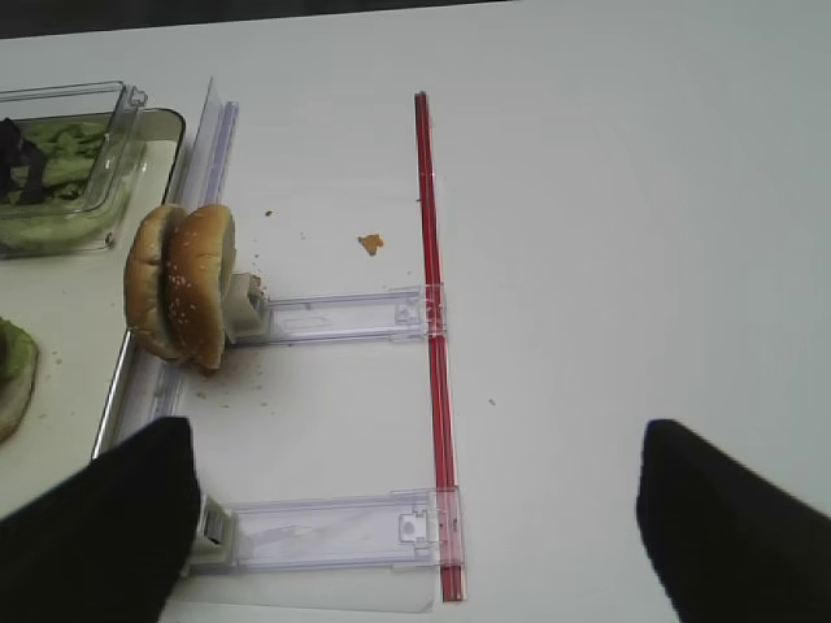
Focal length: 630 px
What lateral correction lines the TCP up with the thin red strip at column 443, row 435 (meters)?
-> right by 0.015 meters
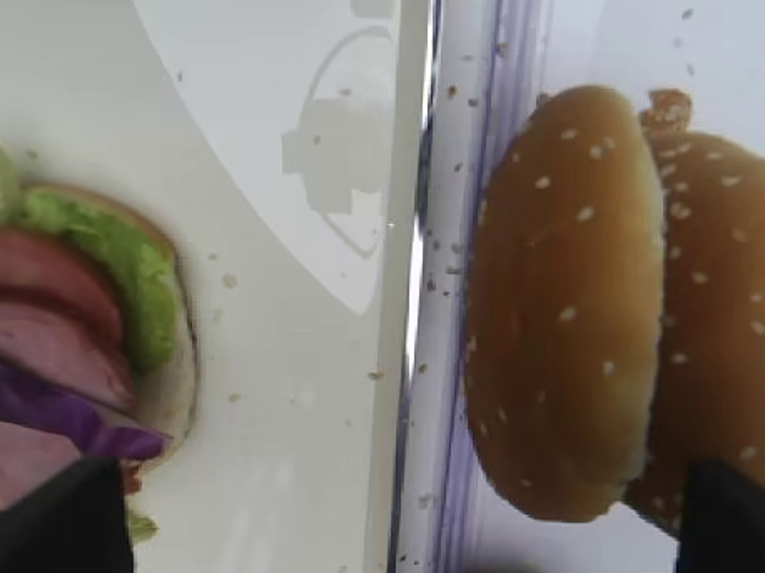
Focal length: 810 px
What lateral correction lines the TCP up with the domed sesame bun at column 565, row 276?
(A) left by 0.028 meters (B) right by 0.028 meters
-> B
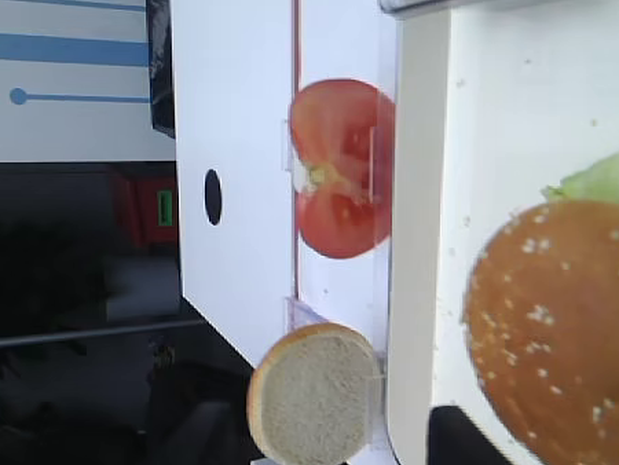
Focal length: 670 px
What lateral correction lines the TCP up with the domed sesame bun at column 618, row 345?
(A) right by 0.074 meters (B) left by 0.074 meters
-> A
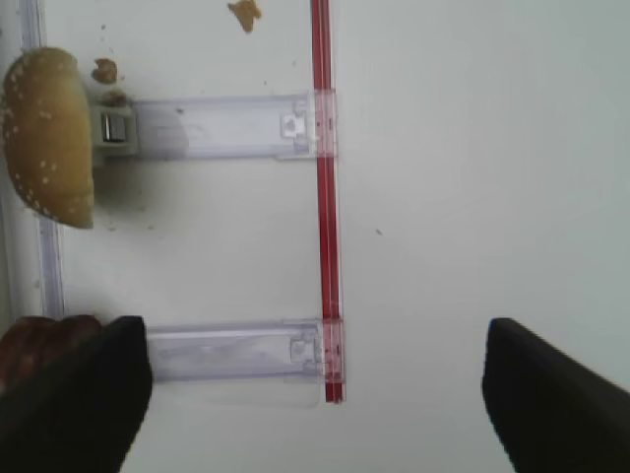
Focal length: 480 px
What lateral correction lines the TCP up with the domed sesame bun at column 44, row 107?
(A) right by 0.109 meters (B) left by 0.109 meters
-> B
